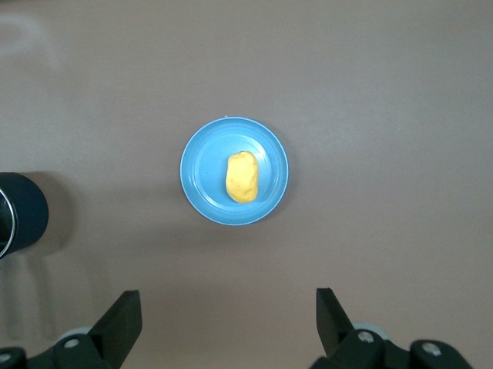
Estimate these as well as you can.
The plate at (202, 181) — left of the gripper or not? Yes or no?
Yes
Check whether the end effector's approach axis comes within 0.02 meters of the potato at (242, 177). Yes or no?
No
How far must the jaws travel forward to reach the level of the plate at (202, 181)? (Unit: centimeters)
40.4
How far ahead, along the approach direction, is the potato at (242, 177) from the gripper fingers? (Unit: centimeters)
35.0
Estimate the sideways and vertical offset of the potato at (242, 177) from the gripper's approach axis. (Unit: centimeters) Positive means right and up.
0.4, 3.4
